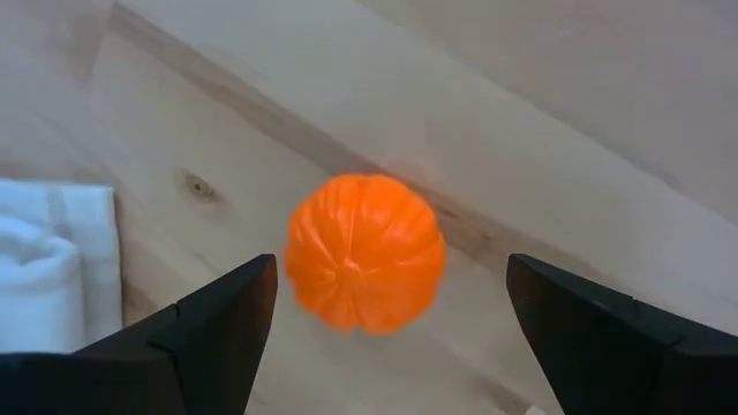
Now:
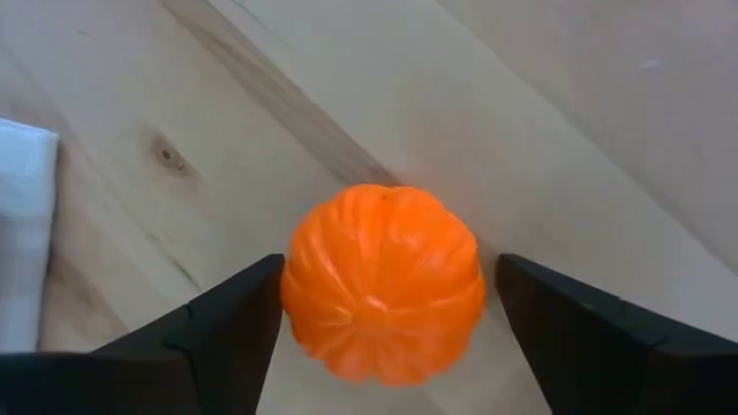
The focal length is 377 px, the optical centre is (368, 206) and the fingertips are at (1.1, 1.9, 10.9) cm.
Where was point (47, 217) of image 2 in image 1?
[116, 252]
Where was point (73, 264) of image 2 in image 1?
[138, 287]
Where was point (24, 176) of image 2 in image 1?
[94, 224]
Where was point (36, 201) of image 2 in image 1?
[106, 241]
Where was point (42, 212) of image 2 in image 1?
[111, 249]
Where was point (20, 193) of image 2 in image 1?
[93, 237]
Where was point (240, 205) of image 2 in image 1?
[263, 217]
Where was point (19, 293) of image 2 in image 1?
[105, 316]
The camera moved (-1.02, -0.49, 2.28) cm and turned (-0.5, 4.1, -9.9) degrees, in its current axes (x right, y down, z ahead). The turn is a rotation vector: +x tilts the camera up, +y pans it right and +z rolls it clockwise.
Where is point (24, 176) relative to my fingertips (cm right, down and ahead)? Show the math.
Match in image 1: (94, 224)
Lens distortion: small
With the camera's turn undone = (94, 224) rotated by (0.5, -4.1, 9.9) degrees = (52, 169)
Parallax in x = 52 - 24 = 28 px
Pixels from centre = 52 - 368 = -316 px
Depth = (focal length * move right - pixels from centre * move ahead) / parallax = (377 * (-1.02) - (-316) * 2.28) / 28 = (-384.54 - (-720.48)) / 28 = 335.94 / 28 = 12.0 cm
Right of the camera: about -11.1 cm
Down from the camera: about -0.9 cm
From the fingertips = (right, down, depth) - fingertips = (-11.1, -0.9, 12.0) - (1.1, 1.9, 10.9) = (-12.2, -2.8, 1.1) cm
Would the fingertips close on that exact spot? no
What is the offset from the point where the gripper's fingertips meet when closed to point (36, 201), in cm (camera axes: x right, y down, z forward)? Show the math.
Match in image 1: (106, 241)
Lens distortion: small
With the camera's turn undone = (106, 241) rotated by (0.5, -4.1, 9.9) degrees = (62, 189)
Parallax in x = 62 - 36 = 26 px
Pixels from centre = 62 - 368 = -306 px
Depth = (focal length * move right - pixels from centre * move ahead) / parallax = (377 * (-1.02) - (-306) * 2.28) / 26 = (-384.54 - (-697.68)) / 26 = 313.14 / 26 = 12.0 cm
Right of the camera = (x - centre x) * depth / focal length = (36 - 368) * 12.0 / 377 = -10.6 cm
Down from the camera = (y - centre y) * depth / focal length = (201 - 206) * 12.0 / 377 = -0.2 cm
From the fingertips = (right, down, depth) - fingertips = (-10.6, -0.2, 12.0) - (1.1, 1.9, 10.9) = (-11.7, -2.1, 1.1) cm
Would the fingertips close on that exact spot? no
